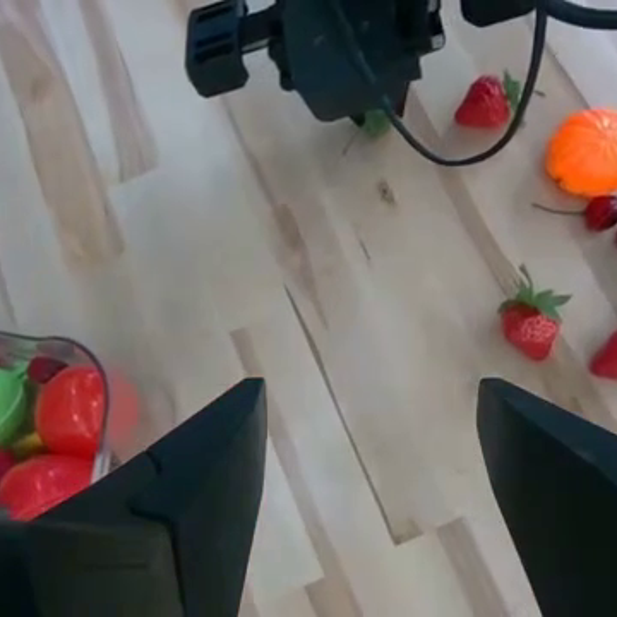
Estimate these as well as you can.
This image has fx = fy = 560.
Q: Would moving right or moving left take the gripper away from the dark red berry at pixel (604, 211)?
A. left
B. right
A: A
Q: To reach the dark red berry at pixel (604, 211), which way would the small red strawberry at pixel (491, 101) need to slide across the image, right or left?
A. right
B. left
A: A
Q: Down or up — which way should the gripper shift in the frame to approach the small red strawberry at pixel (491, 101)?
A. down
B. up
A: B
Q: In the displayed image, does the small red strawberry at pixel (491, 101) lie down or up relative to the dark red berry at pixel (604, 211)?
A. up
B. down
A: A
